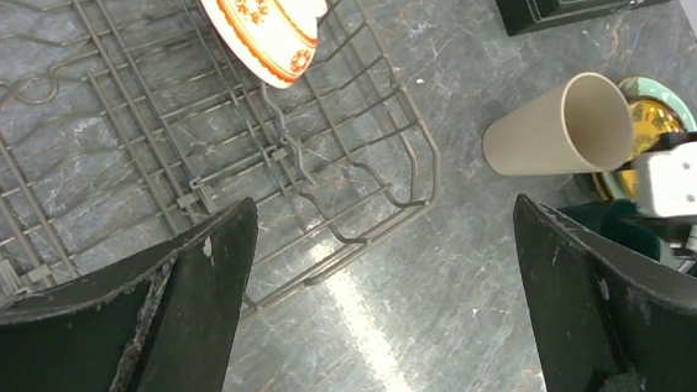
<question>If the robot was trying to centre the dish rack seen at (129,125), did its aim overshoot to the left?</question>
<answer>No.</answer>
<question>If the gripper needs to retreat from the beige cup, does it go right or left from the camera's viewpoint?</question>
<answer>Left.</answer>
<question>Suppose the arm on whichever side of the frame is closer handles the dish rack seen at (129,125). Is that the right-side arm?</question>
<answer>No.</answer>
